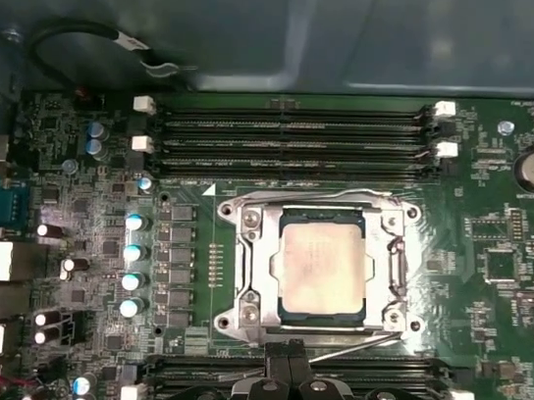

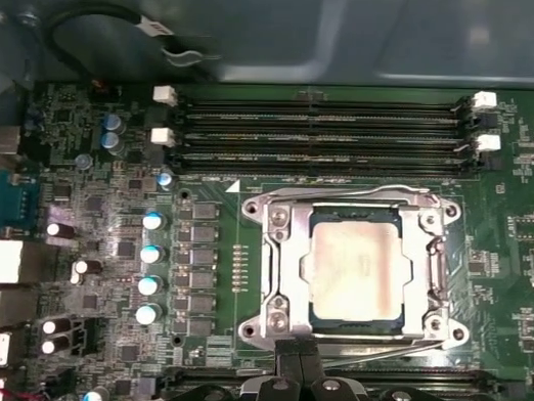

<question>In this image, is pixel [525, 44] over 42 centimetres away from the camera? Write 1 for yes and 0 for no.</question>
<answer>0</answer>
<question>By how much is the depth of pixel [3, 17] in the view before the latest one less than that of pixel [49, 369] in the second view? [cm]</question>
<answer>3.5</answer>
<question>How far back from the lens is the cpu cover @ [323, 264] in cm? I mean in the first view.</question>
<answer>18.7</answer>
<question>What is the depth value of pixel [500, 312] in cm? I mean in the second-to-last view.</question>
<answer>19.4</answer>
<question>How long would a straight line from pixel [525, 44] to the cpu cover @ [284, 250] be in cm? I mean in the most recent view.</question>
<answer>13.5</answer>
